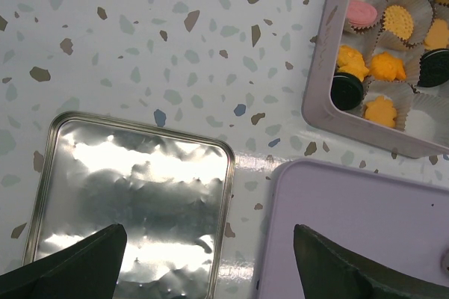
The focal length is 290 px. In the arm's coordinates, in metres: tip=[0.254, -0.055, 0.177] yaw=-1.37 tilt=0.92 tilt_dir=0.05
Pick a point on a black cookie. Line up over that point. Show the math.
Black cookie: pixel (439, 63)
Spot straight below the gripper: (185, 214)
Gap right in the image ≈ 0.294 m
Gap up in the image ≈ 0.177 m
Image right, in the arm's axes = (cos(yaw), sin(yaw)) = (cos(-1.37), sin(-1.37)) = (0.199, -0.980)
Image up, in the arm's axes = (-sin(yaw), cos(yaw)) = (0.980, 0.199)
Move = gap right × image right + gap up × image up = 0.294 × (0.199, -0.980) + 0.177 × (0.980, 0.199) = (0.232, -0.253) m
New position = tip + move = (0.254, -0.055) + (0.232, -0.253) = (0.486, -0.308) m
Length of the move = √(0.232² + (-0.253)²) = 0.343 m
Lined up already (within 0.02 m)? 0.343 ≥ 0.02, so no
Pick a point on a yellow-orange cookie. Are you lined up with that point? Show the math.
Yellow-orange cookie: pixel (397, 19)
Spot straight below the gripper: (185, 214)
Gap right in the image ≈ 0.253 m
Gap up in the image ≈ 0.236 m
Image right, in the arm's axes = (cos(yaw), sin(yaw)) = (cos(-1.37), sin(-1.37)) = (0.199, -0.980)
Image up, in the arm's axes = (-sin(yaw), cos(yaw)) = (0.980, 0.199)
Move = gap right × image right + gap up × image up = 0.253 × (0.199, -0.980) + 0.236 × (0.980, 0.199) = (0.282, -0.201) m
New position = tip + move = (0.254, -0.055) + (0.282, -0.201) = (0.536, -0.256) m
Length of the move = √(0.282² + (-0.201)²) = 0.346 m
Lined up (within 0.02 m)? 0.346 ≥ 0.02, so no
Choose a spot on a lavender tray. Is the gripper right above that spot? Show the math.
Lavender tray: pixel (400, 223)
Spot straight below the gripper: (185, 214)
Gap right in the image ≈ 0.267 m
Gap up in the image ≈ -0.015 m
Image right, in the arm's axes = (cos(yaw), sin(yaw)) = (cos(-1.37), sin(-1.37)) = (0.199, -0.980)
Image up, in the arm's axes = (-sin(yaw), cos(yaw)) = (0.980, 0.199)
Move = gap right × image right + gap up × image up = 0.267 × (0.199, -0.980) + (-0.015) × (0.980, 0.199) = (0.038, -0.265) m
New position = tip + move = (0.254, -0.055) + (0.038, -0.265) = (0.292, -0.320) m
Length of the move = √(0.038² + (-0.265)²) = 0.268 m
Lined up (within 0.02 m)? 0.268 ≥ 0.02, so no
